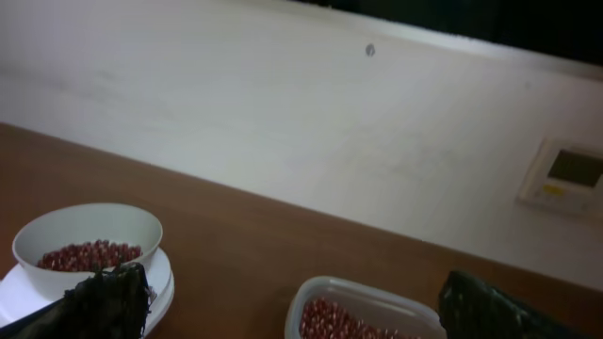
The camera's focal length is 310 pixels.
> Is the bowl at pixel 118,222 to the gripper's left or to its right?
Left
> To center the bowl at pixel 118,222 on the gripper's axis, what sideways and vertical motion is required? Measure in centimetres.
Left 20.9 centimetres, down 13.0 centimetres
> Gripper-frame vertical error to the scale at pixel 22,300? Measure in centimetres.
Down 14.4 centimetres
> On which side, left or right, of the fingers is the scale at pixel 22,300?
Left
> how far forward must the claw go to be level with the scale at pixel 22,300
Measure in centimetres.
12.0 centimetres
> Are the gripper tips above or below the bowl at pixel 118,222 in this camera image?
Below
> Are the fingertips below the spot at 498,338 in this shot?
No
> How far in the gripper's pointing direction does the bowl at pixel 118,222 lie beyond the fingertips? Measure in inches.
8.6 inches
